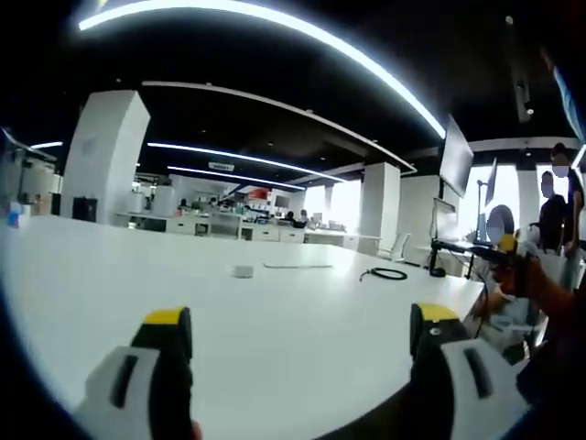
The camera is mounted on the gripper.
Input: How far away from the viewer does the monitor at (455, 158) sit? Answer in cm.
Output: About 78.3 cm.
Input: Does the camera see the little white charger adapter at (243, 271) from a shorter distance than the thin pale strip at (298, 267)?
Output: Yes.
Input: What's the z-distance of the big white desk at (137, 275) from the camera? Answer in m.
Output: About 0.353 m.
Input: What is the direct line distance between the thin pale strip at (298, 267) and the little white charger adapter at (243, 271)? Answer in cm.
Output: About 26.6 cm.
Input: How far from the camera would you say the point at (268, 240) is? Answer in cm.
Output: About 272.2 cm.
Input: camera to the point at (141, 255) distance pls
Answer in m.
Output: About 0.505 m.
